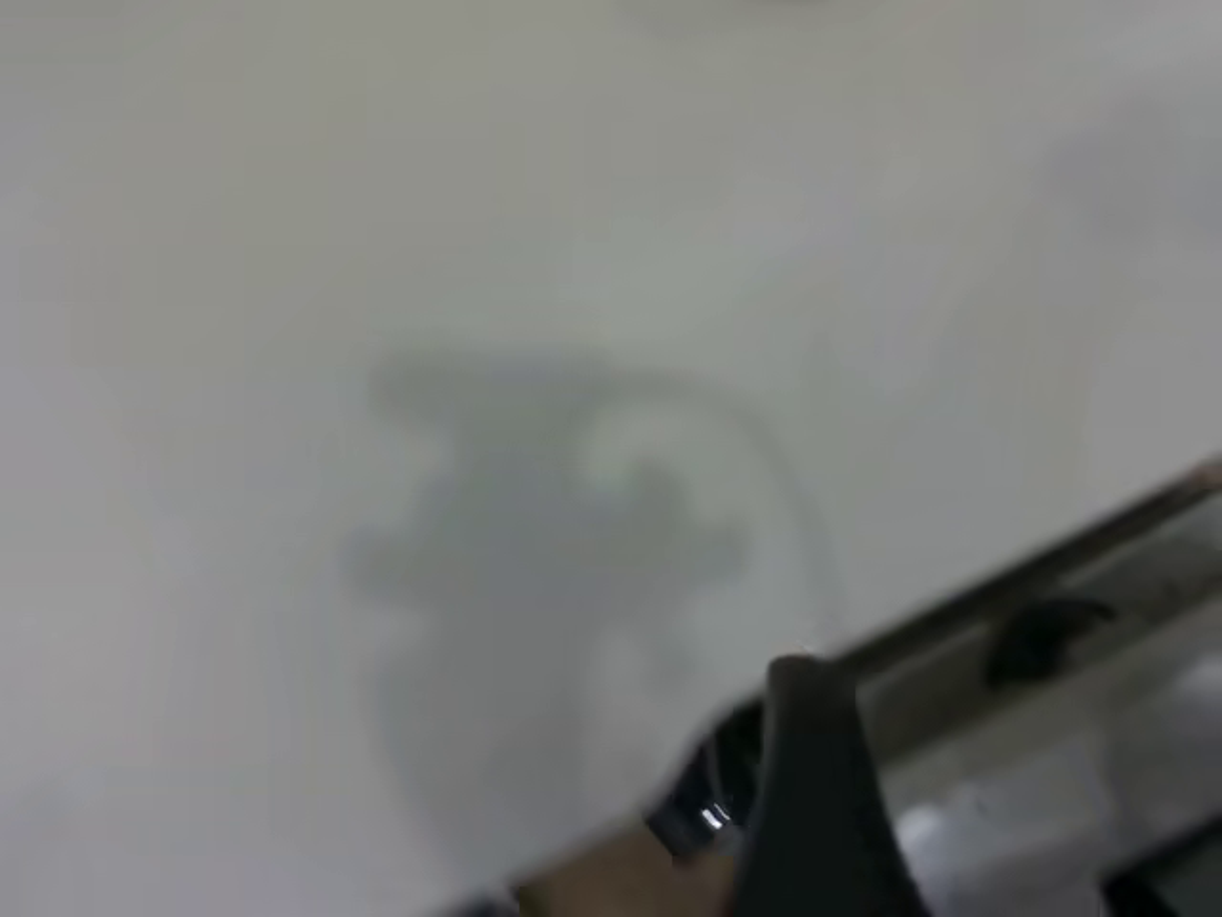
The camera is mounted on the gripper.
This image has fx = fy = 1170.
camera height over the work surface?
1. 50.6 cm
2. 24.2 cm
1
